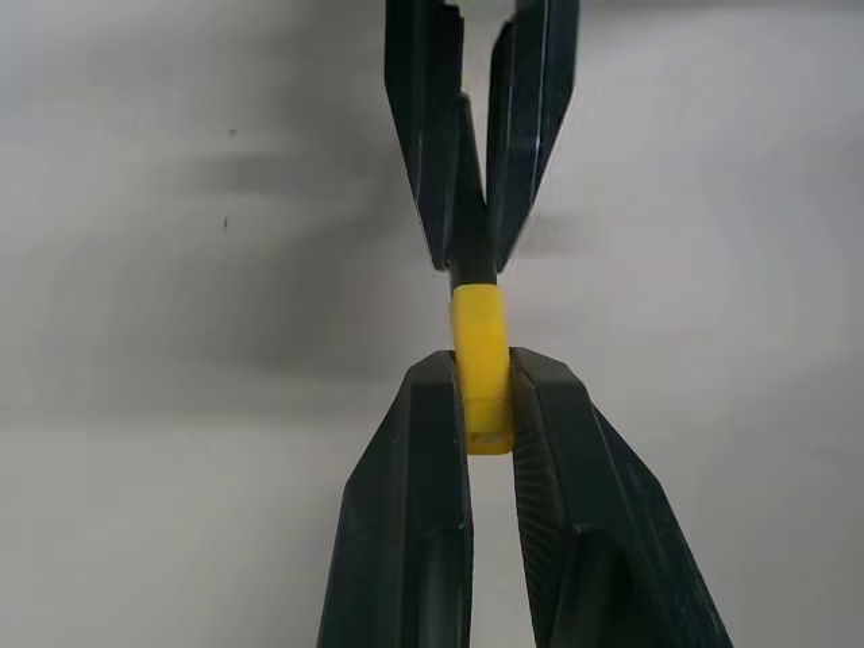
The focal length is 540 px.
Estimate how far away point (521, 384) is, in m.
0.085
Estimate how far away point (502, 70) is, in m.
0.105
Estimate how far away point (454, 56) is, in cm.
10.5
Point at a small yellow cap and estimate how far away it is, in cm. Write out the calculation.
Pixel: (481, 331)
Edge pixels: (476, 283), (489, 454)
Size in pixels = sqrt((489 - 476)^2 + (454 - 283)^2) = 171 px
Real size ≈ 3.2 cm
Depth = focal length * real size / size in pixels = 540 * 3.2 / 171 = 10.1 cm
